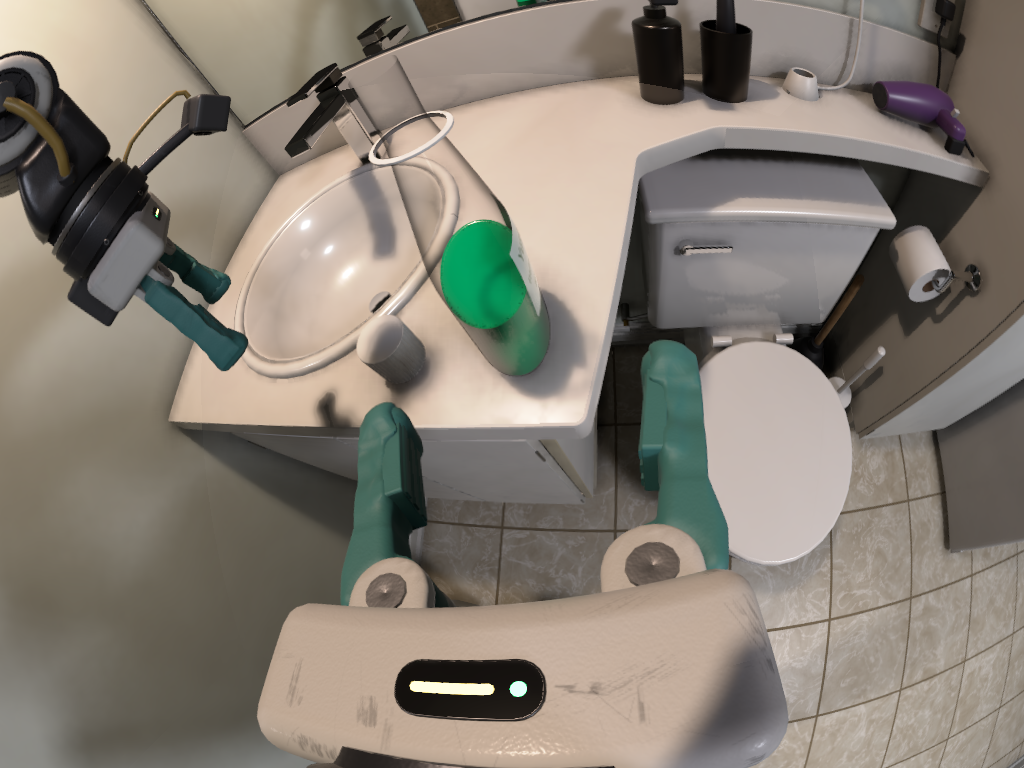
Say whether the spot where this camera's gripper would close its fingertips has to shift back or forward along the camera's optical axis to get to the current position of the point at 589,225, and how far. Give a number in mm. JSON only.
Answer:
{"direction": "forward", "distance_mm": 221}

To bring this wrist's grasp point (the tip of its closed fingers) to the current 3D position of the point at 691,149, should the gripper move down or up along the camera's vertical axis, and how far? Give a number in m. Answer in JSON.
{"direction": "up", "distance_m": 0.289}

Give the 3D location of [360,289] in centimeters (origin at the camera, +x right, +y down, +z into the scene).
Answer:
(-24.1, -15.0, 58.6)

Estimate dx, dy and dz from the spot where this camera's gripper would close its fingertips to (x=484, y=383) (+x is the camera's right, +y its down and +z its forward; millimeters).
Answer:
(-25, -5, 184)

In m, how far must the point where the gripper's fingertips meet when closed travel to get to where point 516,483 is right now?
0.57

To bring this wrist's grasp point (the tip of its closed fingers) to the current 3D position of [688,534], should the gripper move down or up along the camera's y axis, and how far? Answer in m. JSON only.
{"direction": "down", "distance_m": 0.021}

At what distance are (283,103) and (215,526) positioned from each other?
0.75 metres

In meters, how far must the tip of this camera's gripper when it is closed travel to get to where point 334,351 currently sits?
0.30

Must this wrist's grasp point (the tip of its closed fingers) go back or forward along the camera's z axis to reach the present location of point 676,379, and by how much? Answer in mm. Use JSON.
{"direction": "back", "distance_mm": 27}

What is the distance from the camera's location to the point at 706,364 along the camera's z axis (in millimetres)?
689

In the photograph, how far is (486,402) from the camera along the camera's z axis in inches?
11.82

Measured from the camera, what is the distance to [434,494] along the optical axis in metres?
0.96

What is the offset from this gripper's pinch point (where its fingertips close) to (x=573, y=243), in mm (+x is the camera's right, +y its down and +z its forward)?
(52, -132, 217)

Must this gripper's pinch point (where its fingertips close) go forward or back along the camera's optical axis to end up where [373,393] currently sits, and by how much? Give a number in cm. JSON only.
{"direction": "forward", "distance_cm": 21.2}

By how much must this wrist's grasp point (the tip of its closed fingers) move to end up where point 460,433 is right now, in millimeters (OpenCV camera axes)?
(-45, 34, 189)

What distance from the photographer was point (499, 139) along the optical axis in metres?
0.45

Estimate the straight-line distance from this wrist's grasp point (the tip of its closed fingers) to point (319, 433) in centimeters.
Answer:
31.3

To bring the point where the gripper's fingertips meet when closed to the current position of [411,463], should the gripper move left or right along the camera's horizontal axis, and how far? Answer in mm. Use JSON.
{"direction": "left", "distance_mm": 33}

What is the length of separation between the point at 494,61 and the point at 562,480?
665 mm

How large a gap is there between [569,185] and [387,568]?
39.9 centimetres
